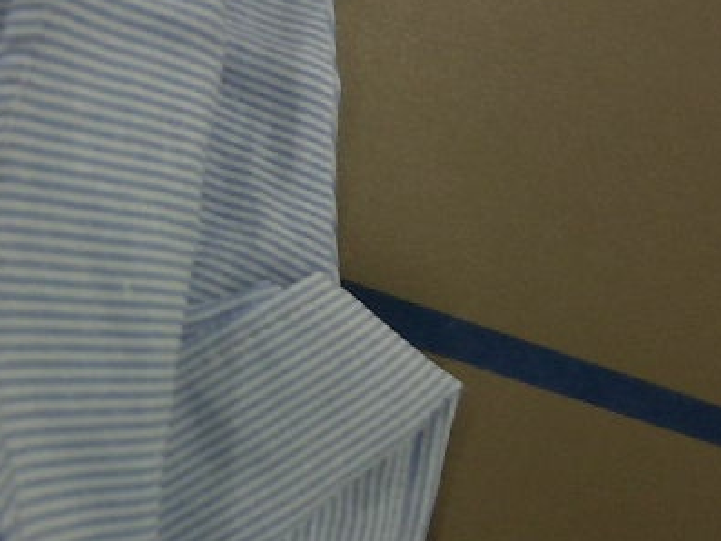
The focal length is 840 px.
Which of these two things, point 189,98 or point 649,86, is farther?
point 649,86

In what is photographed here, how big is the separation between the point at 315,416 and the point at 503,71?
0.096 m

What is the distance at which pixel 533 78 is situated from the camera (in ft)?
0.695

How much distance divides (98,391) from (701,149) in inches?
6.63

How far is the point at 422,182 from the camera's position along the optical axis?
19.7 centimetres

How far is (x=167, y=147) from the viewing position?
0.172 meters

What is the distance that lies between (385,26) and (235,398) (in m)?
0.092

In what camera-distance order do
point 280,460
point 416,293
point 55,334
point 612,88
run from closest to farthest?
point 55,334 < point 280,460 < point 416,293 < point 612,88

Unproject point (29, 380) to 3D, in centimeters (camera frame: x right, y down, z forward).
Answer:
(-6.1, 2.0, 14.9)

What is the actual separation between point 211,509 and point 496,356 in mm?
76

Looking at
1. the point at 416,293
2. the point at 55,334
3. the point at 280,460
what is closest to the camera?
the point at 55,334

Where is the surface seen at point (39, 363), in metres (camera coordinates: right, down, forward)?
(-0.059, 0.017, 0.151)

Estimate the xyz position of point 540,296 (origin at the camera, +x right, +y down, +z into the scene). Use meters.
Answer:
(0.043, 0.006, 0.209)

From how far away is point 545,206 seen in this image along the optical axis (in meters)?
0.211

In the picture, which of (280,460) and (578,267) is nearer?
(280,460)

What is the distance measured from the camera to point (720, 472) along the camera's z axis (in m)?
0.226

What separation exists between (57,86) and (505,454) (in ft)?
0.426

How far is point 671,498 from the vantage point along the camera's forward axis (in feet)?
0.721

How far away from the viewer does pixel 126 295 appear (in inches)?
6.37

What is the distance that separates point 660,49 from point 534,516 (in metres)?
0.125

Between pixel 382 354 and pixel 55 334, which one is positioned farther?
pixel 382 354

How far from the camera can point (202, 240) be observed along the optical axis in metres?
0.174

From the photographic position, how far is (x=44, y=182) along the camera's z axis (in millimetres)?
156
